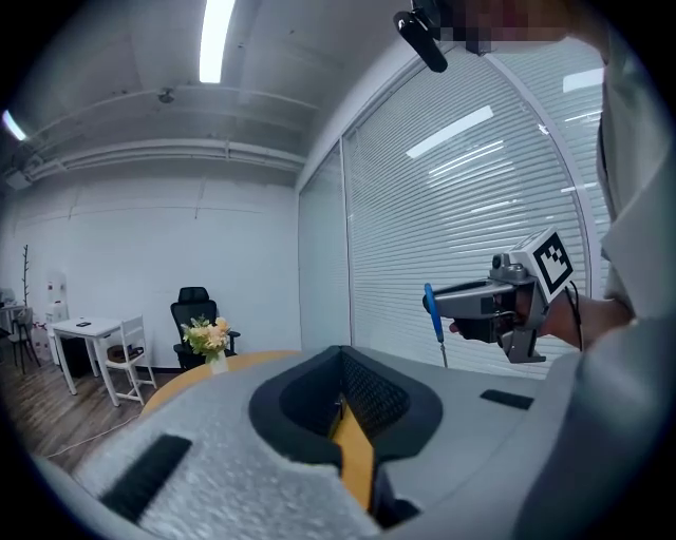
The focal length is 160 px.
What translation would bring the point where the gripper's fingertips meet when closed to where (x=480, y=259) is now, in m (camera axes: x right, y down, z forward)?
(0.479, -0.086, 0.334)

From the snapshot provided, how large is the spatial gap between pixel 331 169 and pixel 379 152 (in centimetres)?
61.3

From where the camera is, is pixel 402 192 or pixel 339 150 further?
pixel 339 150

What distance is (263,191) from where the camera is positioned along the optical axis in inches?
81.27

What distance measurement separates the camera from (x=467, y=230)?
1.571 ft

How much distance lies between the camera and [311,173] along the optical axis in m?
1.652

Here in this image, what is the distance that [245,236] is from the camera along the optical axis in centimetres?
189.9

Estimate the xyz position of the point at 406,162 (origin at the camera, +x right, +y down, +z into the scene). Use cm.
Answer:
(33.8, -53.7, 67.8)

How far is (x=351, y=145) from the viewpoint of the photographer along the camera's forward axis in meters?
1.059

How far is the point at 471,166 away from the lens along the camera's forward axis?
43.1 centimetres

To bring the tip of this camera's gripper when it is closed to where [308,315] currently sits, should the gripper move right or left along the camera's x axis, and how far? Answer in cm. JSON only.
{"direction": "left", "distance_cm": 33.5}

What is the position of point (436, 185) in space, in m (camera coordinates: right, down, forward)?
(0.411, -0.356, 0.563)

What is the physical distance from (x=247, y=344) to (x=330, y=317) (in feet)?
4.399

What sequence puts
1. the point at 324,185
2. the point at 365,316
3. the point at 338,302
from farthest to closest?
the point at 324,185, the point at 338,302, the point at 365,316

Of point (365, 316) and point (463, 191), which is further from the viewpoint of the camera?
point (365, 316)

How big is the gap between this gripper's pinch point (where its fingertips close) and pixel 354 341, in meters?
0.995

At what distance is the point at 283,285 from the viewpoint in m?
2.033

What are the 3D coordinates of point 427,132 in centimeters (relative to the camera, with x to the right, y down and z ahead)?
(41.8, -65.0, 55.6)

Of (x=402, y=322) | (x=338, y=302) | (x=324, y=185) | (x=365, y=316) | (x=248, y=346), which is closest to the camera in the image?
(x=402, y=322)

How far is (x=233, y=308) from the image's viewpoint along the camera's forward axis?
69.21 inches

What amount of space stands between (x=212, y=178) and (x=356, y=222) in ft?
7.306

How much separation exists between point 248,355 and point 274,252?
145.0 centimetres

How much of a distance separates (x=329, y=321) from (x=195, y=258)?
5.895 ft

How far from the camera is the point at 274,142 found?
2.002 m

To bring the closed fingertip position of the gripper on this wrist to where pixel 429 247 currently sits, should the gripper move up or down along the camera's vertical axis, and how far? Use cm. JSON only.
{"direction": "up", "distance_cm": 14.6}

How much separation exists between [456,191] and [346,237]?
0.697 metres

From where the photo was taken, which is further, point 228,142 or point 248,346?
point 248,346
